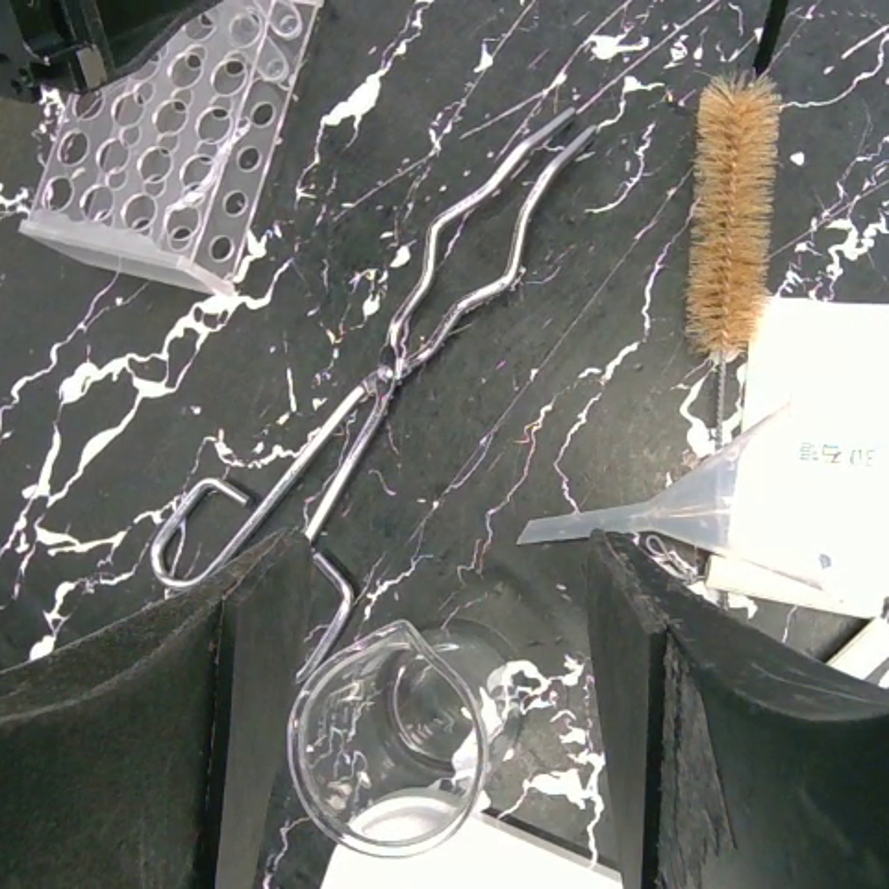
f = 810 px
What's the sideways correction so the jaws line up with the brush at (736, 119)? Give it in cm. right 9.3cm
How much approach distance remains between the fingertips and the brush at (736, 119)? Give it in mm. about 170mm
